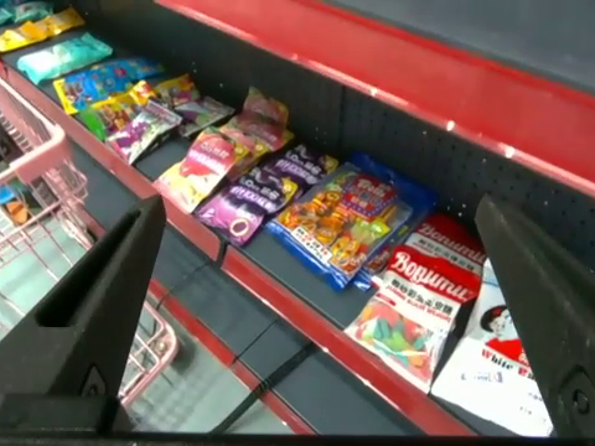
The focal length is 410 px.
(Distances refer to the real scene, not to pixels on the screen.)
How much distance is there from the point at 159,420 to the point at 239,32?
0.960 metres

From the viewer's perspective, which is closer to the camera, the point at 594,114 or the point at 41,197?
the point at 594,114

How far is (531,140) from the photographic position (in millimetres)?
212

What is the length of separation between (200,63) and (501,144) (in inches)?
33.40

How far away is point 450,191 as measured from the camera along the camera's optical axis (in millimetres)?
675

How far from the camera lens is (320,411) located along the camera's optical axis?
892 mm

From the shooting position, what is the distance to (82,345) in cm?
7.7

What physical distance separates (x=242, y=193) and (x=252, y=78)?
27.9 centimetres

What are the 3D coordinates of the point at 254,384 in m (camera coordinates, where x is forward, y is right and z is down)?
(0.941, -0.099, 0.372)

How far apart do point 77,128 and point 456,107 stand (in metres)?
0.871

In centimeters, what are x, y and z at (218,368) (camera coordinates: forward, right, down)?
(103.6, -20.0, 37.0)

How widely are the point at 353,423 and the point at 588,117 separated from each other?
829 millimetres

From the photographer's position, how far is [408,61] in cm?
24.2

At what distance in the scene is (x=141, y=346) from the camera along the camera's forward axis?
105.7 centimetres

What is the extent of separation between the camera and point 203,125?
856 mm

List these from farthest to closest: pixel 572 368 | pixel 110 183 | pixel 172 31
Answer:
pixel 110 183
pixel 172 31
pixel 572 368

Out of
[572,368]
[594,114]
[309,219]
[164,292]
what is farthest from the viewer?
[164,292]

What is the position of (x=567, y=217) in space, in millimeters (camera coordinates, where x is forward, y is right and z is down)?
(569, 368, -8)

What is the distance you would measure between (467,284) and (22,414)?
1.852 feet

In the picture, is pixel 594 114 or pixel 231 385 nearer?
pixel 594 114

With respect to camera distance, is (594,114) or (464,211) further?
(464,211)

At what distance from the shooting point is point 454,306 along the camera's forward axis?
0.532m

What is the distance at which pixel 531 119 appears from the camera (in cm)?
21.0
